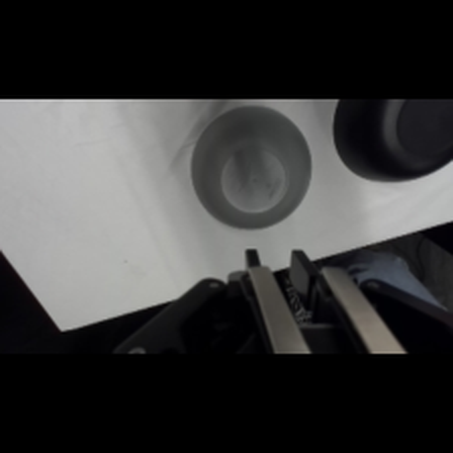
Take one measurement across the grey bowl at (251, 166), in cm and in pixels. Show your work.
Actual size: about 15.7 cm
Edge pixels: (193, 167), (310, 167)
Size in the image = 310 - 193 = 117 px
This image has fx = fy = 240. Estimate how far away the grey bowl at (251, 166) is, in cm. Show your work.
Depth = focal length * actual size / size in the image = 240 * 15.7 / 117 = 32.2 cm
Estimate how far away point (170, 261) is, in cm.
42.2
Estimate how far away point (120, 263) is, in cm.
42.3
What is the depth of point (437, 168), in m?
0.309
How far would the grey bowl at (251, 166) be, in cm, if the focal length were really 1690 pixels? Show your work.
Depth = focal length * actual size / size in the image = 1690 * 15.7 / 117 = 226.8 cm
